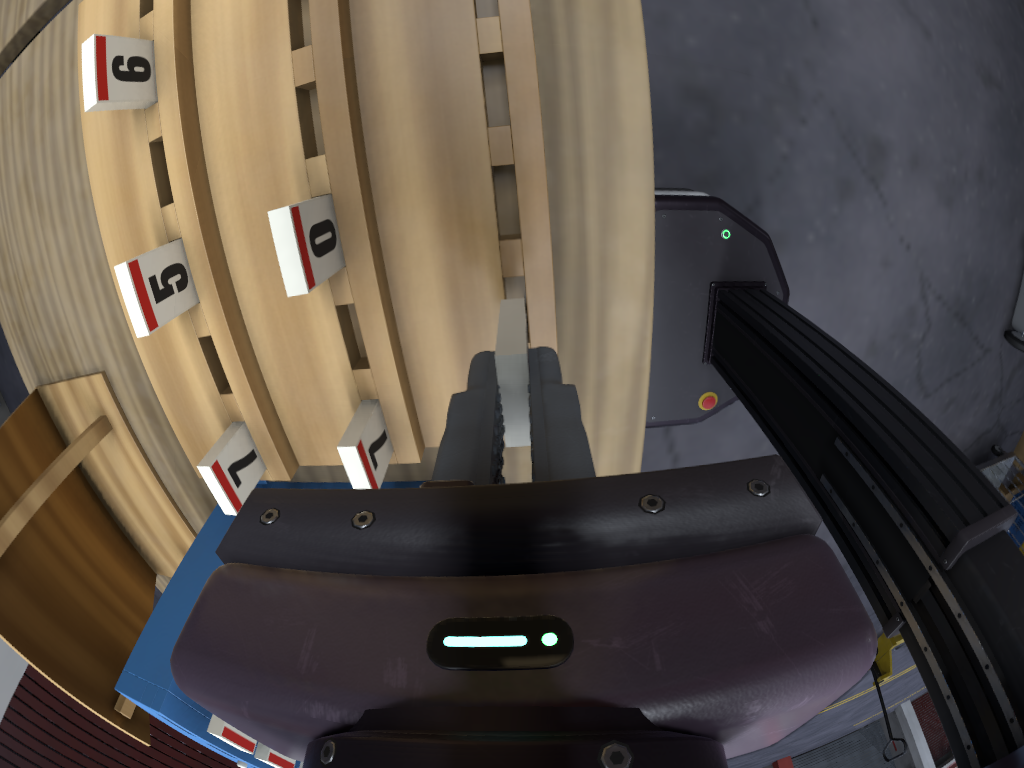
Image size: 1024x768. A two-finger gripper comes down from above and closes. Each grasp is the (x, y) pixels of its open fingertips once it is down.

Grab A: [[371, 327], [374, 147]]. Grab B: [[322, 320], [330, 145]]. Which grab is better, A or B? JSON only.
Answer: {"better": "B", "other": "slips"}

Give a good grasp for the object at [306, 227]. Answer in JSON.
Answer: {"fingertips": [[313, 300], [336, 168]]}

